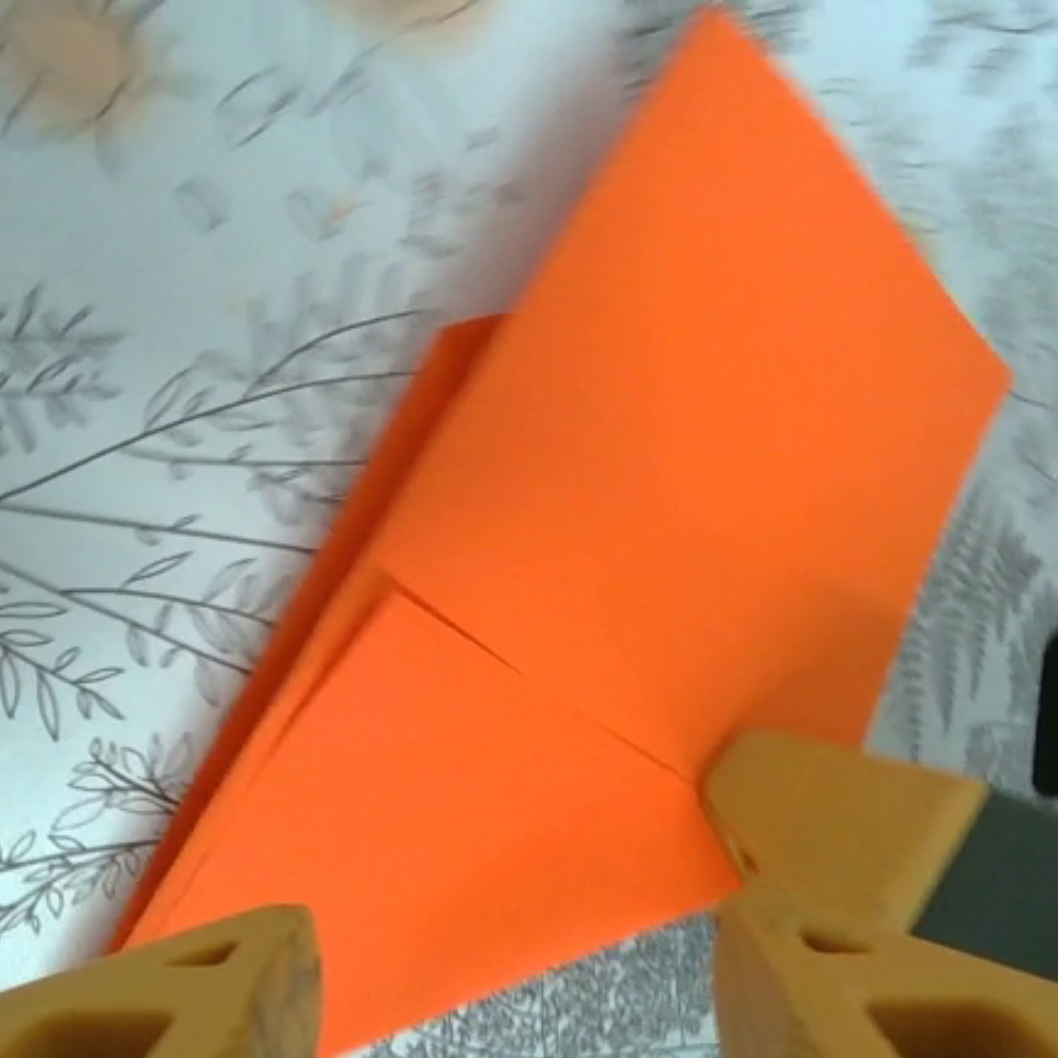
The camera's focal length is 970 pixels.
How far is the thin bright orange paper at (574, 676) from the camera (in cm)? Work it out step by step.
True span ≈ 16.7 cm
Opposite edges: (326, 1046), (885, 215)
Apparent span = √((885 - 326)² + (1046 - 215)²) = 1002 px
Distance from the camera = focal length · true span / apparent span = 970 · 16.7 / 1002 = 16.2 cm
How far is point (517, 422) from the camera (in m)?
0.147
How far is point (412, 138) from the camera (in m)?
0.137
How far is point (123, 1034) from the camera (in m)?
0.073
